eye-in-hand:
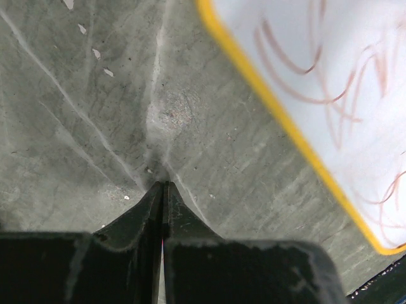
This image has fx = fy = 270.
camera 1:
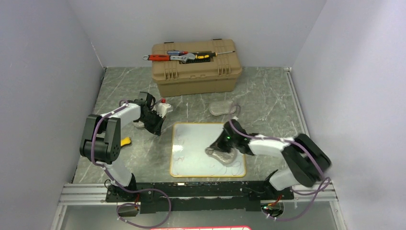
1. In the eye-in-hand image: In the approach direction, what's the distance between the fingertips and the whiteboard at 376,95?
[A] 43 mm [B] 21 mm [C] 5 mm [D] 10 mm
[A] 43 mm
